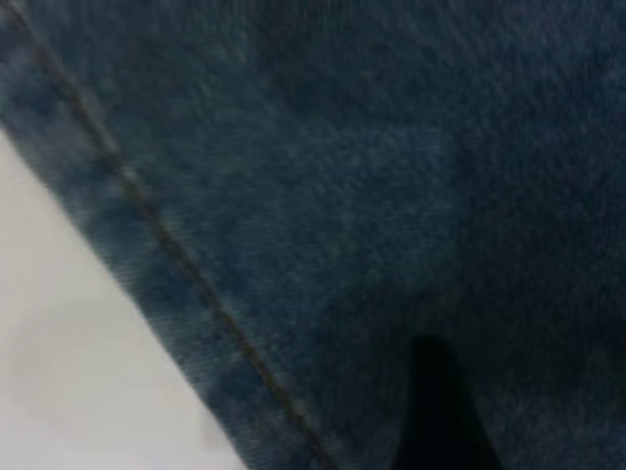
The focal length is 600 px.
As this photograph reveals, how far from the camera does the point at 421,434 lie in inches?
3.50

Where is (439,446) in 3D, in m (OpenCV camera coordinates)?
(0.017, 0.029, 0.085)

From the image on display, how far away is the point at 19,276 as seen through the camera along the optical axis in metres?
0.114

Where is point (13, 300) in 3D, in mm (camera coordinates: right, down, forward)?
(-58, 11, 114)

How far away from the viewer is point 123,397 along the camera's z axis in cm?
11.5

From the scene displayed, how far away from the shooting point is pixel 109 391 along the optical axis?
11.5 cm

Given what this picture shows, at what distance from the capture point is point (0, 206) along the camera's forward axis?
112mm

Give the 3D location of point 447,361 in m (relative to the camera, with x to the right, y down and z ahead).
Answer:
(0.024, 0.022, 0.112)

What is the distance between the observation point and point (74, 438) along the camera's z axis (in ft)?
0.382

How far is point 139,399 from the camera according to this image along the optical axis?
4.53 inches

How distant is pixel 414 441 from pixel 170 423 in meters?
0.051

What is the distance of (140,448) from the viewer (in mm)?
116

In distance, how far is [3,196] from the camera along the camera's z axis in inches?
4.41
